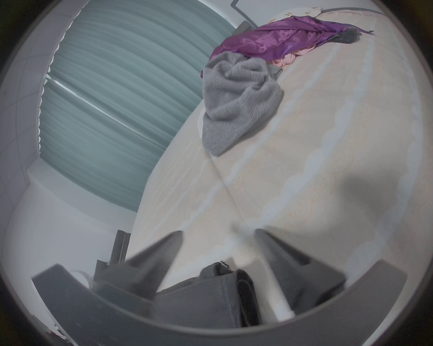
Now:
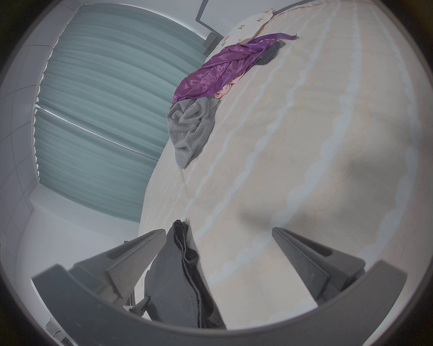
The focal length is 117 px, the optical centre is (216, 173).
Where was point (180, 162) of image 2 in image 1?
[214, 143]
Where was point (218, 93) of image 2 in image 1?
[277, 61]
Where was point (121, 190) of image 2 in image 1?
[122, 176]
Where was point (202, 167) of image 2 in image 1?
[278, 153]
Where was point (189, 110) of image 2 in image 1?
[245, 63]
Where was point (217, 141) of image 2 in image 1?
[310, 110]
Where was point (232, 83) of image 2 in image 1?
[297, 54]
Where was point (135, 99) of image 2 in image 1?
[151, 78]
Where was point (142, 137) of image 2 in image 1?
[152, 122]
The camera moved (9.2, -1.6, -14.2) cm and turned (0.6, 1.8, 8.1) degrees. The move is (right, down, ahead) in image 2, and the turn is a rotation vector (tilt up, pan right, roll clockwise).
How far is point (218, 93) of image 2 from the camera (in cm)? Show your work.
In image 1: (277, 61)
Lens distortion: too large to triangulate
Depth ≈ 33.8 cm
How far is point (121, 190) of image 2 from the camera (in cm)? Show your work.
In image 1: (122, 176)
Lens distortion: too large to triangulate
Depth ≈ 165.8 cm
